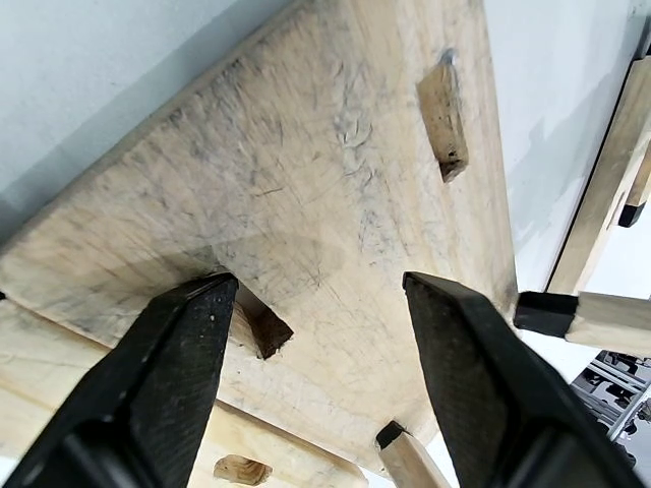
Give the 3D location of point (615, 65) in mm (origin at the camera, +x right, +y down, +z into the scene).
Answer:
(202, -136, 207)

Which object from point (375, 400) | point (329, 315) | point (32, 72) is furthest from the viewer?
point (375, 400)

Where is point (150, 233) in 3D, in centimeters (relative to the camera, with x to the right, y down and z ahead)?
(-4.2, -0.7, 7.5)

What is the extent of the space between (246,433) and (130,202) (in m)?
0.10

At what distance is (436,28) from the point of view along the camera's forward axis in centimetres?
9.0

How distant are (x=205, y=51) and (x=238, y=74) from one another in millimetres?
16

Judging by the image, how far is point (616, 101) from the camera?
22.7 cm

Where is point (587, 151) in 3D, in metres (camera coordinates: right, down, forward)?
(0.197, -0.083, 0.229)

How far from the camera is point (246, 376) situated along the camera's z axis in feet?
0.37

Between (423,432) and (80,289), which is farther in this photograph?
(423,432)

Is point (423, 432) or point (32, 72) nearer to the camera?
point (32, 72)

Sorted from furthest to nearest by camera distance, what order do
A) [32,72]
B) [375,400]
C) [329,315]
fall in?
[375,400]
[329,315]
[32,72]

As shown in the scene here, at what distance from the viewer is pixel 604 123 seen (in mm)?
229

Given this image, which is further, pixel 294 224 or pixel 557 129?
pixel 557 129

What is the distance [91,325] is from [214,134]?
0.06 meters

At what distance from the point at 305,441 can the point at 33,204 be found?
0.484ft

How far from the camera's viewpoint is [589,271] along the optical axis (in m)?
0.27

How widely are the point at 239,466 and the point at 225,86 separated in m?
0.15

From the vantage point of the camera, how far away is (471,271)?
0.17 m

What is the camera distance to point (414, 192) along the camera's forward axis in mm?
115

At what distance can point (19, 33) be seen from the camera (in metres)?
0.06

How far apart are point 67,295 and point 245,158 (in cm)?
5.3

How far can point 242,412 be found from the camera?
4.87 inches
